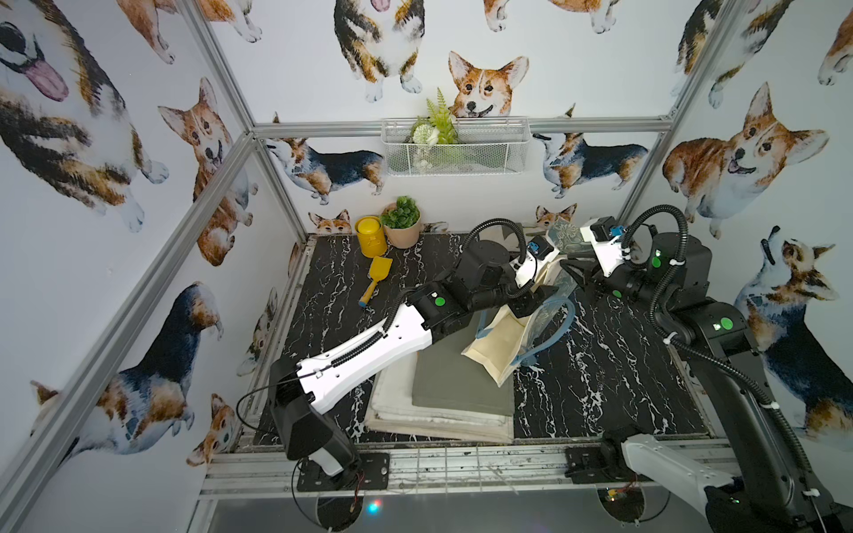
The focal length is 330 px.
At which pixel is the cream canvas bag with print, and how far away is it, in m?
(458, 431), 0.790 m
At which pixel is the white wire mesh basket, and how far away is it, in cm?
(488, 146), 86.0 cm
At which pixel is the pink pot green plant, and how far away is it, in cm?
(401, 220), 108.8 cm
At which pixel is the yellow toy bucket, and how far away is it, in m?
(373, 244), 1.111 m
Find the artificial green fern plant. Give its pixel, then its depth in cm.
(434, 136), 83.1 cm
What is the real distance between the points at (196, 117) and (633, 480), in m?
1.27
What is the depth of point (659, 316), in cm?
45.9
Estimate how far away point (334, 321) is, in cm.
101.4
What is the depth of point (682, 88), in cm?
89.3
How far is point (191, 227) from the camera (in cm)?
68.1
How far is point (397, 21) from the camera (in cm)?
76.8
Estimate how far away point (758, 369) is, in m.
0.41
